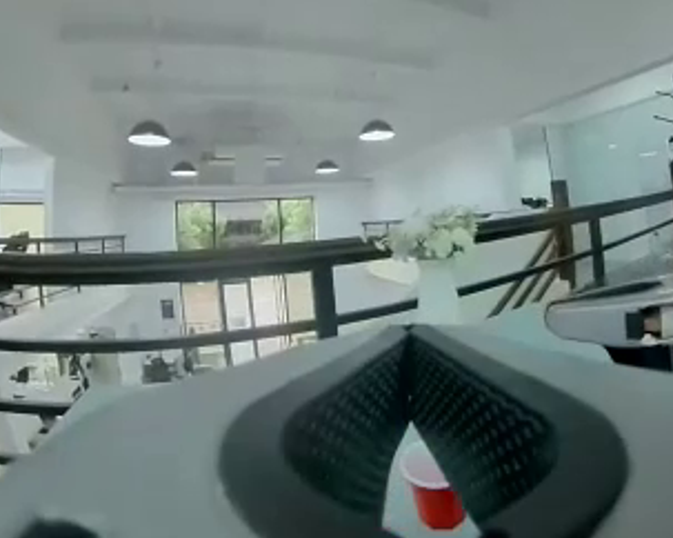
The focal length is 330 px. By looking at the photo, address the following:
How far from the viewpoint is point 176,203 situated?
6.478 metres

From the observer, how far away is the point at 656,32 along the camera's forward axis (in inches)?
61.51

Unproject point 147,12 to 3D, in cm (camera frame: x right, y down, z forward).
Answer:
(-238.4, -276.4, 301.3)

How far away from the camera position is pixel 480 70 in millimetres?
3715

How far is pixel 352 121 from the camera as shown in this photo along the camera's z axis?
6246 millimetres

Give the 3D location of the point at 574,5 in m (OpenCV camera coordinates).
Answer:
(2.398, -2.574, 2.150)

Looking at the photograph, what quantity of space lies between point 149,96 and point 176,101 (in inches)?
17.89

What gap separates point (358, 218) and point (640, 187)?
5.315 metres

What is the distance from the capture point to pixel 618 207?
57.04 inches

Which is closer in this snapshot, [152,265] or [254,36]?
[152,265]

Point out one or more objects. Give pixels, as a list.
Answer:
- red cup (434, 492)

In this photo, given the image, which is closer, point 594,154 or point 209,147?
point 594,154

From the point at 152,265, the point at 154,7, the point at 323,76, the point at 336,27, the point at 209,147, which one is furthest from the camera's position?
the point at 209,147

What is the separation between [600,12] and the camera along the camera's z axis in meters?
1.938

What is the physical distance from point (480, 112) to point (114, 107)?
5830 mm

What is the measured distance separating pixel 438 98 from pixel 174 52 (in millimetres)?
4044

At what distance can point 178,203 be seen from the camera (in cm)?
649.2

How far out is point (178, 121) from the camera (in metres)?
5.473
